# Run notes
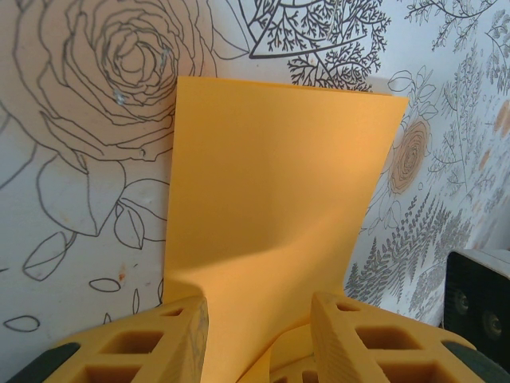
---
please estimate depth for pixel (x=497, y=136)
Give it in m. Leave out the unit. 0.284
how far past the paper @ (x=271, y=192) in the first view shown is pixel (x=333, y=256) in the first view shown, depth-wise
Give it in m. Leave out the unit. 0.043
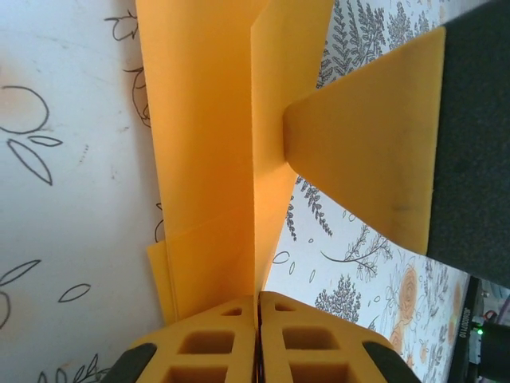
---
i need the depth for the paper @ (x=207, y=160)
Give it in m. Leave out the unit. 0.084
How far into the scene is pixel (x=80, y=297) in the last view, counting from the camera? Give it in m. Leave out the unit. 0.065
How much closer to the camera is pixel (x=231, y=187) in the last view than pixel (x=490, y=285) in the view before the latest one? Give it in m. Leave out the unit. 0.027
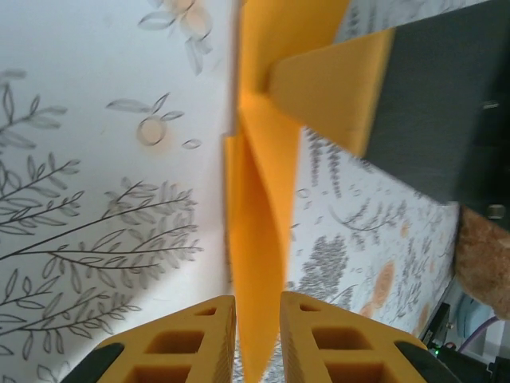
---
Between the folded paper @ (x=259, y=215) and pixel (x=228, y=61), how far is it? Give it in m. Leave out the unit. 0.059
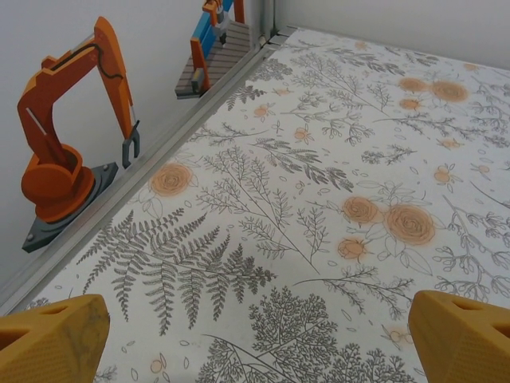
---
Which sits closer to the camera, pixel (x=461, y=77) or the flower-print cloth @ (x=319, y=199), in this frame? flower-print cloth @ (x=319, y=199)
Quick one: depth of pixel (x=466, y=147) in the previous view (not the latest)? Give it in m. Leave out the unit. 0.092
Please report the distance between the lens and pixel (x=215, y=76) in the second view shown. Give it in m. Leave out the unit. 0.082
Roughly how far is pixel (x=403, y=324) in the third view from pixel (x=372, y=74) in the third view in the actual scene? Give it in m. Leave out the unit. 0.320
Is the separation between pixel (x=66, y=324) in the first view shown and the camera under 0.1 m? yep
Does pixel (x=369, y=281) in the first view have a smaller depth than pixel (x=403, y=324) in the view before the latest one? yep
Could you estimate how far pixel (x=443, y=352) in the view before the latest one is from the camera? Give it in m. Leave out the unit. 0.400
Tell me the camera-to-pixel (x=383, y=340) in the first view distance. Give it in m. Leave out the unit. 0.072
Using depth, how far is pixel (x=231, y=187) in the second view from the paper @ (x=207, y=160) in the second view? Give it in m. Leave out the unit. 0.010
